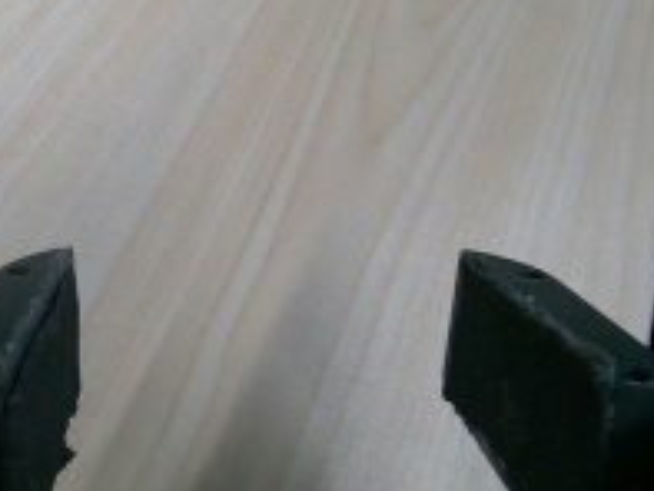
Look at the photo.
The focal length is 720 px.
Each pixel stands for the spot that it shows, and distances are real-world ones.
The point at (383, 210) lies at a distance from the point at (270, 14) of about 6cm.
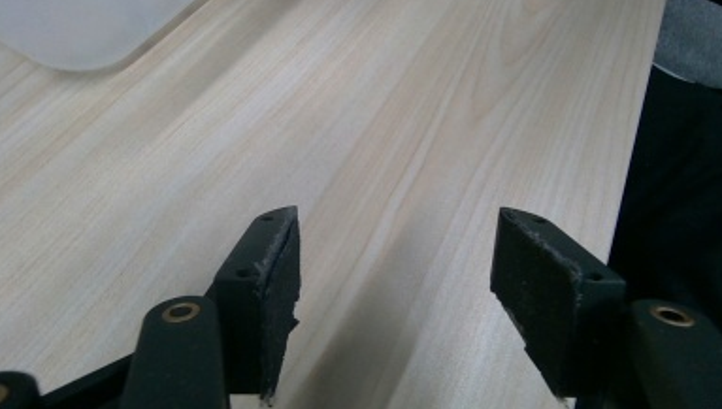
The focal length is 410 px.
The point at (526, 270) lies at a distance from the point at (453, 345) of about 6cm.
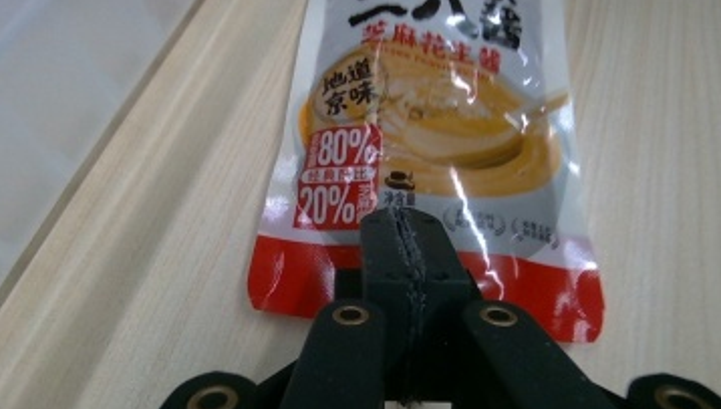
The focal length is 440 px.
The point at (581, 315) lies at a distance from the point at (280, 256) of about 8cm.
